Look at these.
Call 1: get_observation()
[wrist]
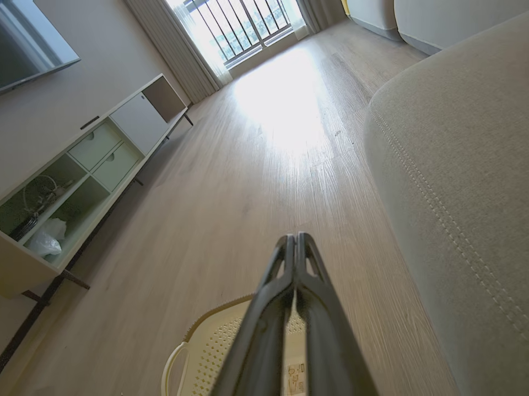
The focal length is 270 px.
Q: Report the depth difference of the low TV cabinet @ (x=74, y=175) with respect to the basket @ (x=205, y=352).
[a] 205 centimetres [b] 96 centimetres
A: b
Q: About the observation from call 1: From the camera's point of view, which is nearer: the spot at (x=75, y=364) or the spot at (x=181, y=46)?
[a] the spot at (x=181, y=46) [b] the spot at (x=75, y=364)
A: b
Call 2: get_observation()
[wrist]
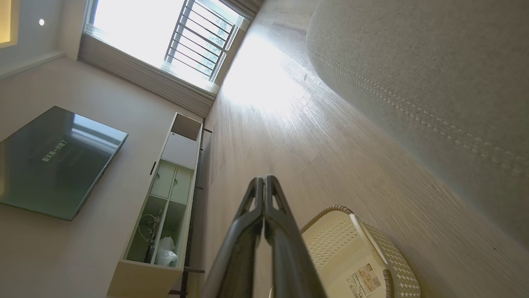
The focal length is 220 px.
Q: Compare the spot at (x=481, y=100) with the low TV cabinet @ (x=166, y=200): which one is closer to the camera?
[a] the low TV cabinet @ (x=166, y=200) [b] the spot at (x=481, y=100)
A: b
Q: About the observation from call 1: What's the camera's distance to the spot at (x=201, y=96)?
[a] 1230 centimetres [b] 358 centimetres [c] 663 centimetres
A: b
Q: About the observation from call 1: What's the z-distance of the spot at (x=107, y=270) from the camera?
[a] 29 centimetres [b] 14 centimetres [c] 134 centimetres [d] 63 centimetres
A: c
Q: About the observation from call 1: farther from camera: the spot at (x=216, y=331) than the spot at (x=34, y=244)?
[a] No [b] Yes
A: a
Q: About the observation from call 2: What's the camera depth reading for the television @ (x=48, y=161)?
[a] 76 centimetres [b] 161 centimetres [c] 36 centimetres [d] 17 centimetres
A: b
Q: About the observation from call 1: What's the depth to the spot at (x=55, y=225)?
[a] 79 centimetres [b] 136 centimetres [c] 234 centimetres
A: b
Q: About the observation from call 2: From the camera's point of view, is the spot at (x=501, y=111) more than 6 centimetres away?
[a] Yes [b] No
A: a
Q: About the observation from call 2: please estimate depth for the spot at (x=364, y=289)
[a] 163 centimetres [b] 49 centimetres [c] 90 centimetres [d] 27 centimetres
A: b
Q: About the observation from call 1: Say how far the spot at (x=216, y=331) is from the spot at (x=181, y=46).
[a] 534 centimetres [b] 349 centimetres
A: b
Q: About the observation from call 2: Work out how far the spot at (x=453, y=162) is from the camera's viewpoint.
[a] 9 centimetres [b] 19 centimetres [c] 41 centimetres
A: b
